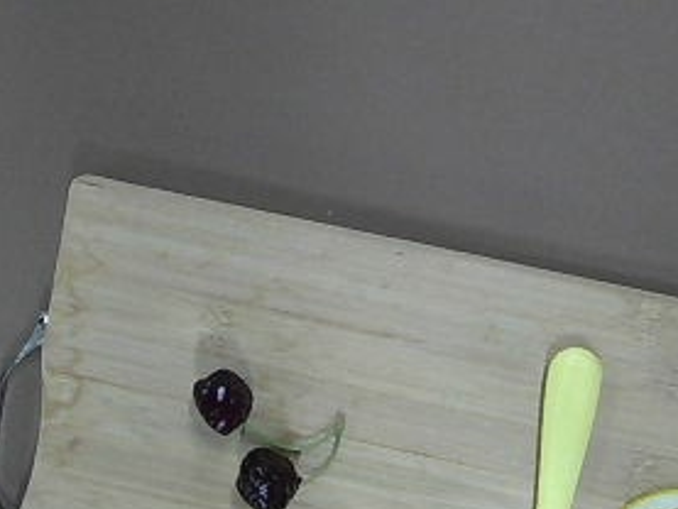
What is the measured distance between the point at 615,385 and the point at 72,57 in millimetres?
267

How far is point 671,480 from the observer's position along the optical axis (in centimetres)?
47.7

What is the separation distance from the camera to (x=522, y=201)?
0.478 m

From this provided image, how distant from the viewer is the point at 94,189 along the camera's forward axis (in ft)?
1.551

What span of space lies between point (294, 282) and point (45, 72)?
5.55 inches

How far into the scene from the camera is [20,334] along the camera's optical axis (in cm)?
49.9

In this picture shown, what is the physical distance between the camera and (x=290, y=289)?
1.558 feet

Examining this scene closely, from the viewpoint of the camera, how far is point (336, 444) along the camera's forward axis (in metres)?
0.484

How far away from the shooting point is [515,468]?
0.480 m

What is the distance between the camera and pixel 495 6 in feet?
1.531

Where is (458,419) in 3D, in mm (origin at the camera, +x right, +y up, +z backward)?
(50, -69, -479)

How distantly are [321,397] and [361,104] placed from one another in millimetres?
125

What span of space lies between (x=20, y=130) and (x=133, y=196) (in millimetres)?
61

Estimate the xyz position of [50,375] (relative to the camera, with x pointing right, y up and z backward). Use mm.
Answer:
(-124, -52, -486)

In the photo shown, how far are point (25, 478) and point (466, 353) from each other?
8.08 inches

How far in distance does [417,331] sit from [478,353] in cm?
2.7

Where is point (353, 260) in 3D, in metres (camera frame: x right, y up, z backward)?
(0.006, -0.002, -0.472)

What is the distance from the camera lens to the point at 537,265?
482 millimetres
